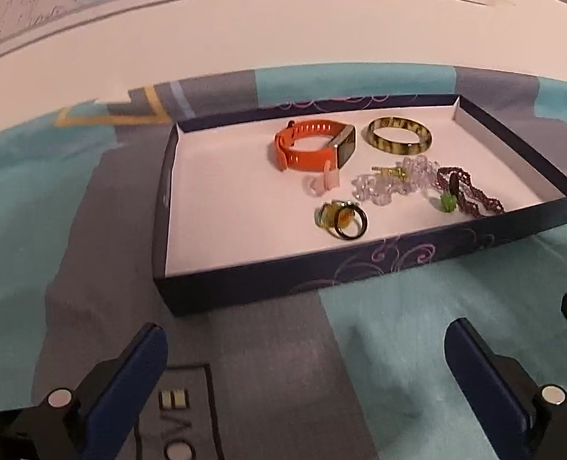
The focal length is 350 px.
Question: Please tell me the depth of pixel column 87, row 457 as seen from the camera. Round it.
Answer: The camera sees pixel column 87, row 457 at a depth of 2 inches.

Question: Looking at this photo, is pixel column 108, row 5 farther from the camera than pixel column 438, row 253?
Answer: Yes.

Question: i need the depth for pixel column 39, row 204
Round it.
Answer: Judging by eye, pixel column 39, row 204 is 11 inches from the camera.

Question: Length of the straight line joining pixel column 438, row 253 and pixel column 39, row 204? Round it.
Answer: The direct distance between pixel column 438, row 253 and pixel column 39, row 204 works out to 13 inches.

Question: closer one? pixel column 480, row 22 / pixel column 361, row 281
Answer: Of pixel column 480, row 22 and pixel column 361, row 281, the one in front from the camera's view is pixel column 361, row 281.

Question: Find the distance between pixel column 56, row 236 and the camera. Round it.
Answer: Pixel column 56, row 236 lies at roughly 9 inches from the camera.

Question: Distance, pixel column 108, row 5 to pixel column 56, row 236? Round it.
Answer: Going straight from pixel column 108, row 5 to pixel column 56, row 236 covers 10 inches.

